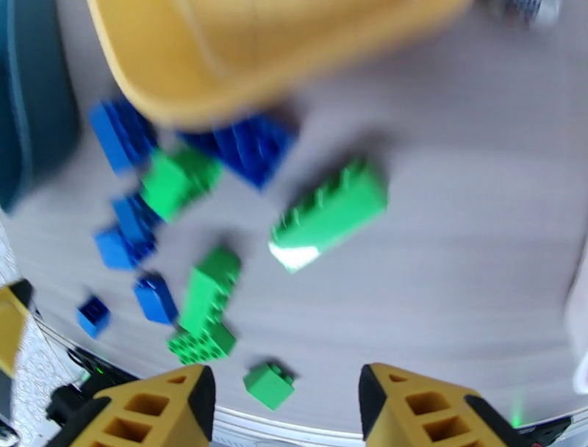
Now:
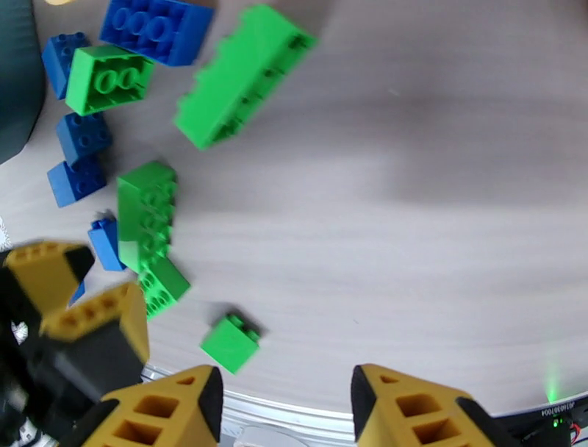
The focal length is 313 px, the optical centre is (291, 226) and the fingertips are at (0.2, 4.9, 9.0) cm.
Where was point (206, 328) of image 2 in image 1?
[245, 371]
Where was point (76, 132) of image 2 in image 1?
[139, 214]
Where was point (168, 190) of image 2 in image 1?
[234, 274]
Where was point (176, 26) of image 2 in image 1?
[273, 155]
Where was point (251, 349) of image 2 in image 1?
[287, 391]
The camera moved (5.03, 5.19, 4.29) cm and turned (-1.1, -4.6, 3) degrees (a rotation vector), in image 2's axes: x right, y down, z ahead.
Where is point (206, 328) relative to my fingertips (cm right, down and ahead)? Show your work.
Match in image 1: (245, 371)
Lens distortion: small
Corrected for the turn = (245, 371) rotated by (1.1, 4.6, -3) degrees = (278, 364)
Disparity in x = 278 - 206 = 72 px
Pixels from centre = 278 - 291 = -13 px
Depth = (focal length * move right - pixels from centre * move ahead) / disparity = (313 * 5.03 - (-13) * 4.29) / 72 = (1574.39 - (-55.77)) / 72 = 1630.16 / 72 = 22.6 cm
Right of the camera: about -6.6 cm
Down from the camera: about 7.9 cm
Offset = (right, down, depth) - fingertips = (-6.6, 7.9, 22.6) - (0.2, 4.9, 9.0) = (-6.8, 3.0, 13.6) cm
Between the fingers? no
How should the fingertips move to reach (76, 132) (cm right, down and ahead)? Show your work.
Match in image 1: (139, 214)
Lens distortion: too large to triangulate
Depth: about 15.2 cm
Right of the camera: about -13.7 cm
Down from the camera: about -6.0 cm
Offset = (right, down, depth) - fingertips = (-13.7, -6.0, 15.2) - (0.2, 4.9, 9.0) = (-13.9, -10.9, 6.2) cm
Between the fingers? no
